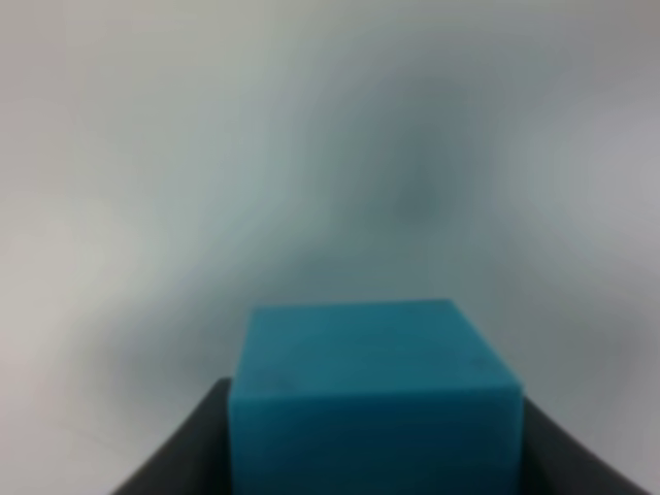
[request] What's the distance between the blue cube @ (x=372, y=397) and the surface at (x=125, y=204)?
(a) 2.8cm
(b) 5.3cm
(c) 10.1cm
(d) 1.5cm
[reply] c
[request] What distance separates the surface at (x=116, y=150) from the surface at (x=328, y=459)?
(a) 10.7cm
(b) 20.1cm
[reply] a
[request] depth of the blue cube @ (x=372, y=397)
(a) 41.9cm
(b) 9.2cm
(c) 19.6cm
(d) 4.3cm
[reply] b
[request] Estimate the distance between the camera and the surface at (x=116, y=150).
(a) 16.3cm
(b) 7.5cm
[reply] a
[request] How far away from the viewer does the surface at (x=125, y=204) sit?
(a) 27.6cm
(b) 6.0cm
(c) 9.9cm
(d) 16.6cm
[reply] d
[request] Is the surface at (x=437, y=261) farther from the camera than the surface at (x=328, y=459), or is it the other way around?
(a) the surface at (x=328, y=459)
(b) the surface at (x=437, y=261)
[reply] b
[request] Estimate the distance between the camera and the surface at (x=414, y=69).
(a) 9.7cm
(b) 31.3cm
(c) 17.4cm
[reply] c
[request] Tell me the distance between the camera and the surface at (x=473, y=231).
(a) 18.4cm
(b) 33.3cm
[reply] a
